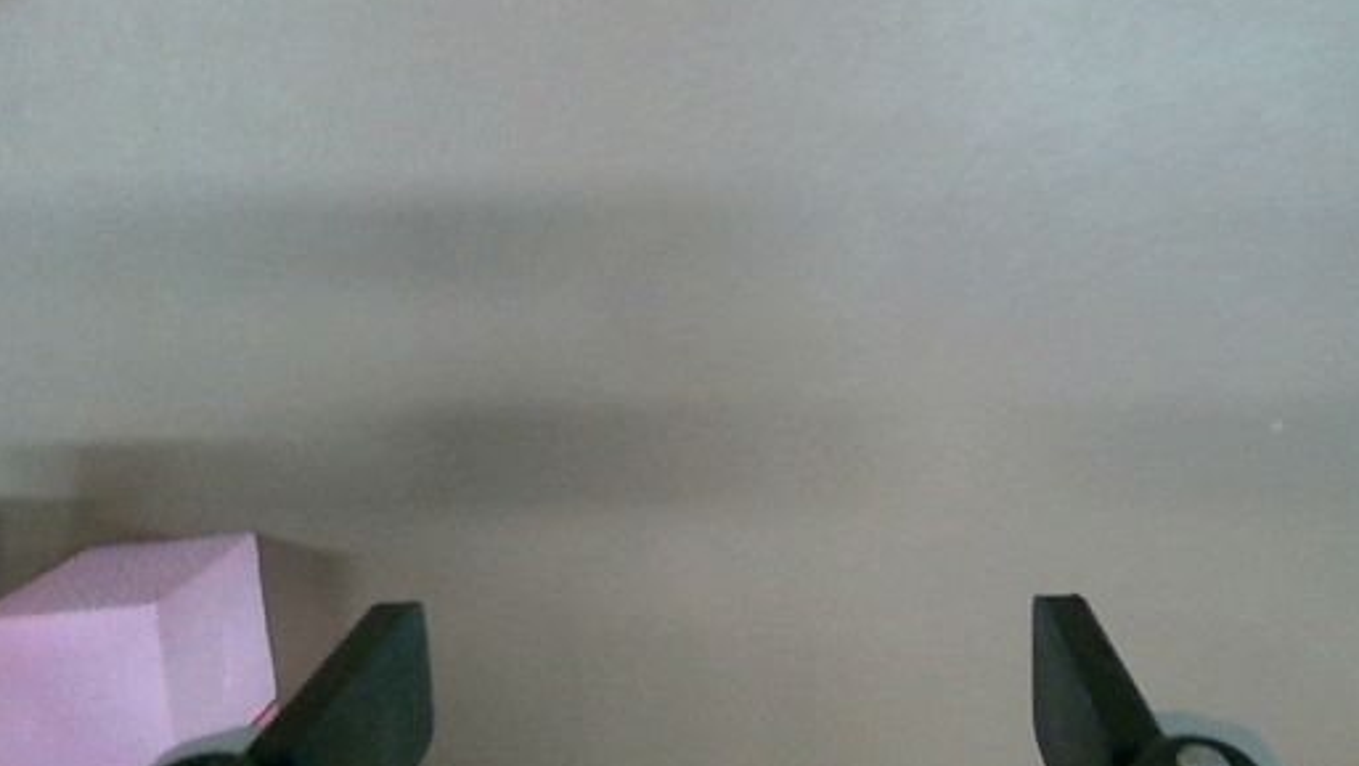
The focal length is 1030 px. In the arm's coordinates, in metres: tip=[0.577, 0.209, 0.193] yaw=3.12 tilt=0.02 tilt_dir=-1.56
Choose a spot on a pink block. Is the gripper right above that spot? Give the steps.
Pink block: pixel (112, 663)
Where the gripper would land: (764, 352)
Error right in the image ≈ -0.195 m
Error up in the image ≈ -0.080 m
Image right, in the arm's axes = (cos(yaw), sin(yaw)) = (cos(3.12), sin(3.12)) = (-1.000, 0.022)
Image up, in the arm's axes = (-sin(yaw), cos(yaw)) = (-0.022, -1.000)
Move = error right × image right + error up × image up = -0.195 × (-1.000, 0.022) + (-0.080) × (-0.022, -1.000) = (0.197, 0.076) m
Goal = tip + move = (0.577, 0.209) + (0.197, 0.076) = (0.774, 0.285) m
Length of the move = √(0.197² + 0.076²) = 0.211 m
Lined up (within 0.02 m)? 0.211 ≥ 0.02, so no
